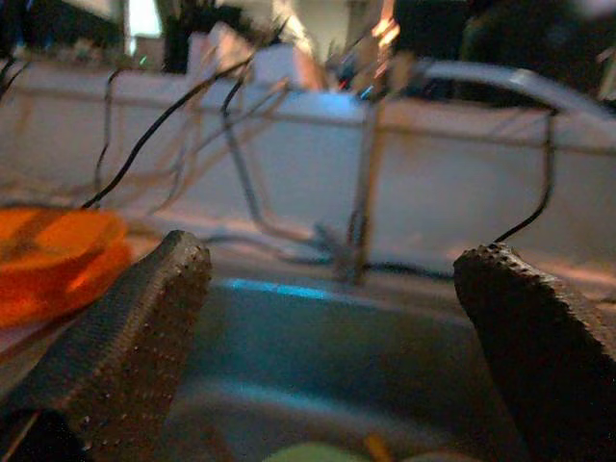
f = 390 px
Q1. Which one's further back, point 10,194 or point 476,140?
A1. point 10,194

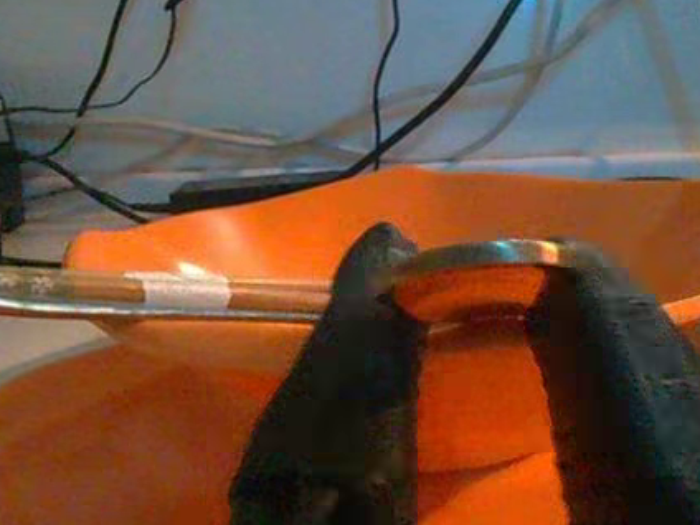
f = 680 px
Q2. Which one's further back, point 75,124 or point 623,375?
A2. point 75,124

